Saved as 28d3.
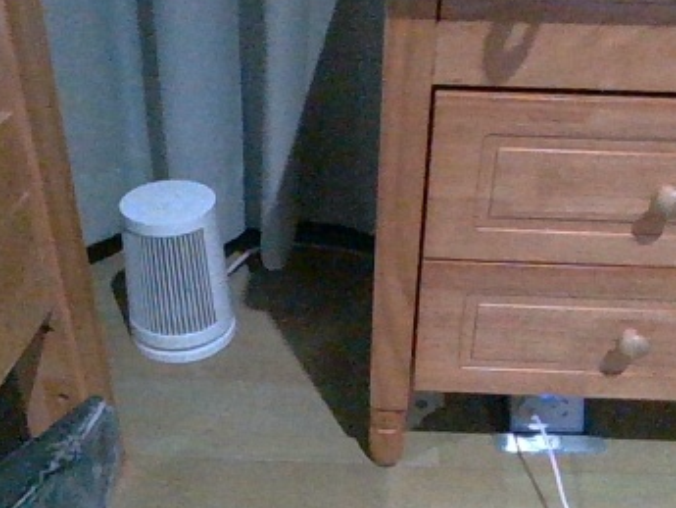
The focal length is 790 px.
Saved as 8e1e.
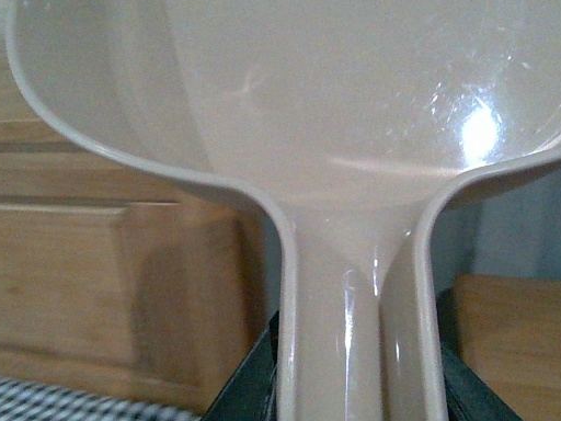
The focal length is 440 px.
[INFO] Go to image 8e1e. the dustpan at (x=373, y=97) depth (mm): 170
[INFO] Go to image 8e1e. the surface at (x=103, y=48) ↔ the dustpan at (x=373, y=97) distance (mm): 113
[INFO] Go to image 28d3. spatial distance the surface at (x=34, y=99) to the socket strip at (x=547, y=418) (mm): 615
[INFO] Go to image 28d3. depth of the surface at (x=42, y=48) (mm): 594
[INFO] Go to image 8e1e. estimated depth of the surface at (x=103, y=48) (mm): 188
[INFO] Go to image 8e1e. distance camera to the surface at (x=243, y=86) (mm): 184
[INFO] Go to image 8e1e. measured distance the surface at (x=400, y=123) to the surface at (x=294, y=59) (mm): 51
